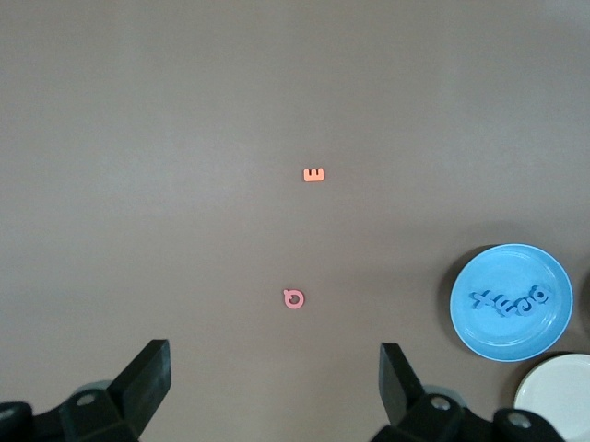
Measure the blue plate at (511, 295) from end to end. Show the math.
Real span ≈ 19.8 cm
Edges: (468, 346), (554, 259)
Span in pixels = √((554 − 468)² + (346 − 259)²) = 122 px
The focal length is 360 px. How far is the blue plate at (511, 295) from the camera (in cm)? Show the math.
Distance = focal length × real span ÷ span in pixels = 360 × 19.8 ÷ 122 = 58.4 cm
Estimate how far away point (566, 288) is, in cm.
57.5
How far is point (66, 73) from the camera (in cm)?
58.9
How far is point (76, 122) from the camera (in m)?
0.596
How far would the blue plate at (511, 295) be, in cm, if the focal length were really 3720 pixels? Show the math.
Distance = focal length × real span ÷ span in pixels = 3720 × 19.8 ÷ 122 = 603.7 cm
